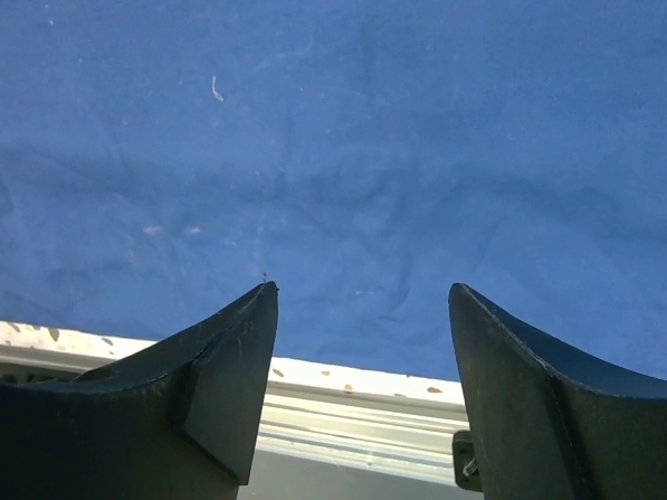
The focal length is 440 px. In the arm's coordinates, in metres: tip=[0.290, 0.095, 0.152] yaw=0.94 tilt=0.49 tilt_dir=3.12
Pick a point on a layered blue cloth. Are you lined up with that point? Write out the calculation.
Layered blue cloth: at (365, 137)
Where the gripper would land: (431, 165)
Gap right in the image ≈ -0.041 m
Gap up in the image ≈ 0.016 m
Image right, in the arm's axes = (cos(yaw), sin(yaw)) = (cos(0.94), sin(0.94)) = (0.590, 0.808)
Image up, in the arm's axes = (-sin(yaw), cos(yaw)) = (-0.808, 0.590)
Move = gap right * image right + gap up * image up = -0.041 * (0.590, 0.808) + 0.016 * (-0.808, 0.590) = (-0.037, -0.024) m
New position = tip + move = (0.290, 0.095) + (-0.037, -0.024) = (0.253, 0.071) m
Length of the move = sqrt((-0.037)^2 + (-0.024)^2) = 0.044 m
Lined up (within 0.02 m)? 0.044 >= 0.02, so no
